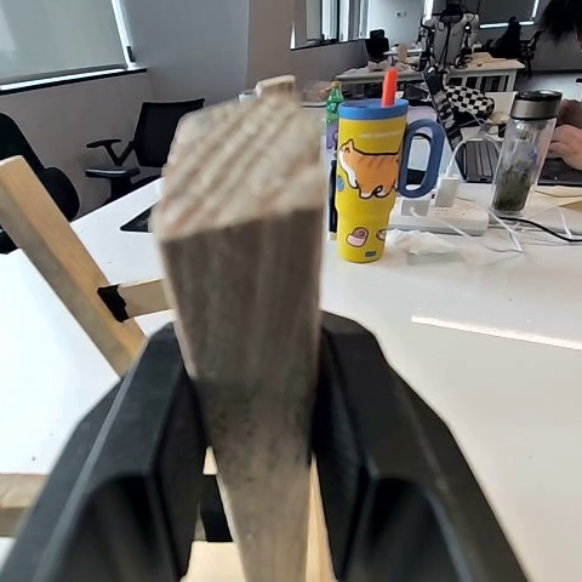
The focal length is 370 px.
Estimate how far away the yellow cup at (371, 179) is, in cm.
50.3
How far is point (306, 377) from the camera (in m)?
0.066
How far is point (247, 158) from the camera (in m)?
0.064
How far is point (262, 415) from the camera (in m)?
0.069
